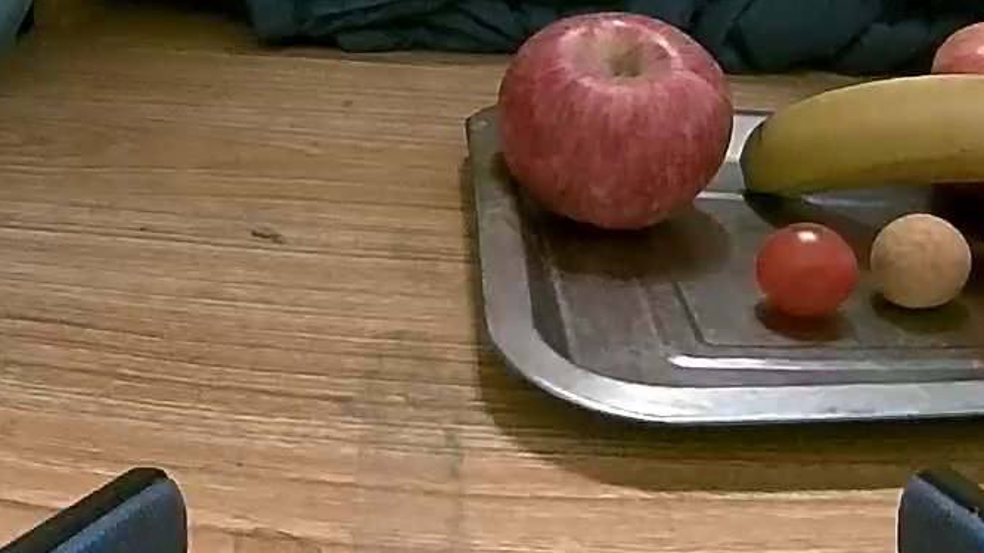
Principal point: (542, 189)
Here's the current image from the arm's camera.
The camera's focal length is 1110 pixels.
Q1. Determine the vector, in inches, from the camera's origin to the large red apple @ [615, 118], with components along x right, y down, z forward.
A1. (0.8, -1.0, 11.4)

